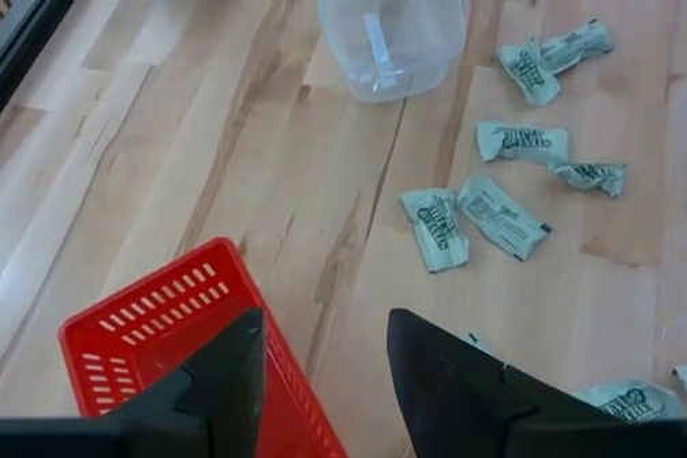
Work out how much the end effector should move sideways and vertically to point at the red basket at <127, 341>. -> left by 0.115 meters and down by 0.098 meters
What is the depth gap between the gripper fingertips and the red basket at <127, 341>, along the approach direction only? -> 0.152 meters
